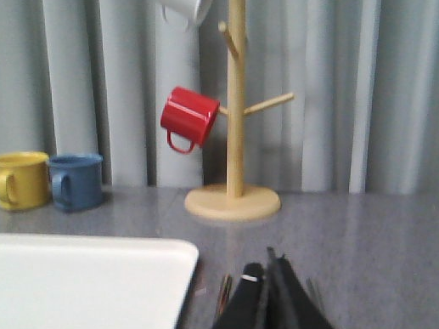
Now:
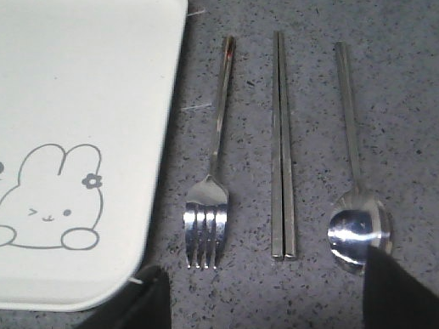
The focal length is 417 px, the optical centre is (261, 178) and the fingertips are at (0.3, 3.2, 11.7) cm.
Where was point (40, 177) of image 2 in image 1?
out of view
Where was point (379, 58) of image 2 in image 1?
[340, 288]
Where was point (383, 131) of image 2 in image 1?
out of view
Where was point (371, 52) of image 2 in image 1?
[335, 284]
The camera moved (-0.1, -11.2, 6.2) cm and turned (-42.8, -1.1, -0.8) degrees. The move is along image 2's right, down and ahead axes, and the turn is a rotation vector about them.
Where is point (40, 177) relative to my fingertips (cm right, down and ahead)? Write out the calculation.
Match in image 1: out of view, so can't triangulate
Depth by eye ≈ 25.6 cm
Right of the camera ≈ -13.4 cm
Down from the camera ≈ -0.1 cm
Offset = (right, down, depth) - fingertips = (-13.4, -0.1, 25.6) - (0.3, 3.2, 11.7) = (-13.7, -3.3, 13.9) cm
If I closed now, would that point be between the fingertips? no
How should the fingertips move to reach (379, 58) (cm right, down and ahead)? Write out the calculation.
Match in image 1: (340, 288)
Lens distortion: small
Without the rotation = (340, 288) rotated by (42.8, 1.1, 0.8) degrees = (357, -43)
Parallax in y = -43 - 58 = -101 px
Pixels from centre = -43 - 178 = -221 px
Depth = (focal length × move down - pixels from centre × move ahead) / parallax = (417 × (-11.2) - (-221) × 6.2) / (-101) = (-4670.4 - (-1370.2)) / (-101) = -3300.2 / (-101) = 32.7 cm
Right of the camera = (x - centre x) × depth / focal length = (379 - 261) × 32.7 / 417 = 9.3 cm
Down from the camera = (y - centre y) × depth / focal length = (58 - 178) × 32.7 / 417 = -9.4 cm
Offset = (right, down, depth) - fingertips = (9.3, -9.4, 32.7) - (0.3, 3.2, 11.7) = (9.0, -12.6, 21.0) cm
If I closed now, would that point be between the fingertips? no
